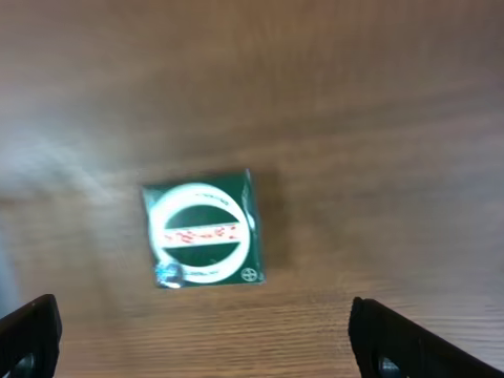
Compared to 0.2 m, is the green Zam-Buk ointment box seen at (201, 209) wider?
No.
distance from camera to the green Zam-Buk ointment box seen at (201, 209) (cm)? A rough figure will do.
19 cm.
